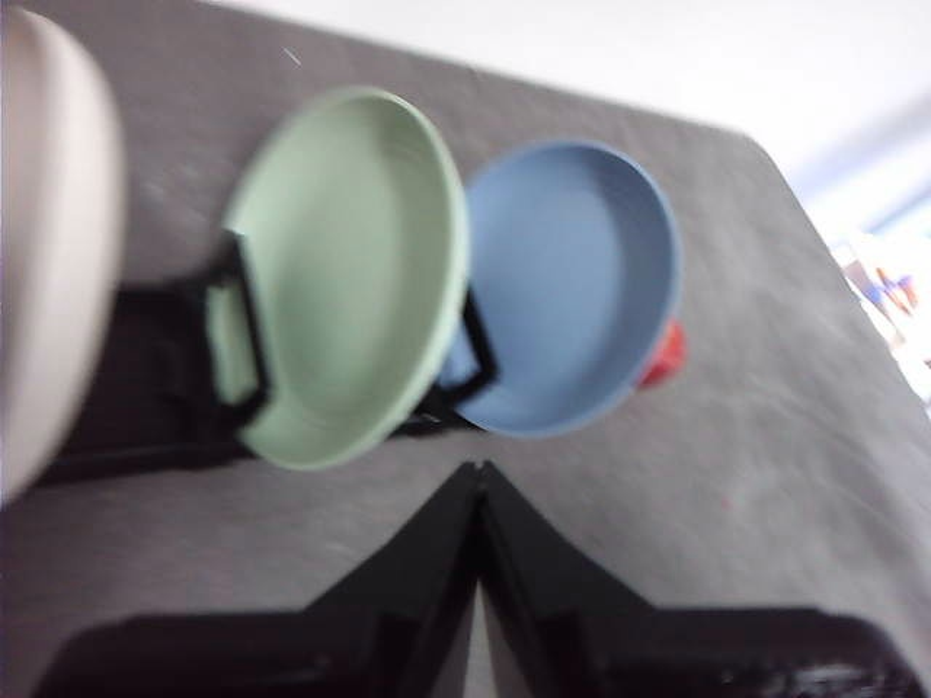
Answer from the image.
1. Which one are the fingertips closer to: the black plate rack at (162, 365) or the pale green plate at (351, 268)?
the pale green plate
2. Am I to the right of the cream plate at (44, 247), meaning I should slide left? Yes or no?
yes
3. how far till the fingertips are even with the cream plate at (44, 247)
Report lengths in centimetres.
8.7 cm
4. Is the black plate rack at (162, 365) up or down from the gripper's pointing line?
down
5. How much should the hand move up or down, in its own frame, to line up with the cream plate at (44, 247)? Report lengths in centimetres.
up 3.1 cm
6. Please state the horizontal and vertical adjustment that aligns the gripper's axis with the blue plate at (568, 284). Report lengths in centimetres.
right 6.1 cm, down 4.5 cm
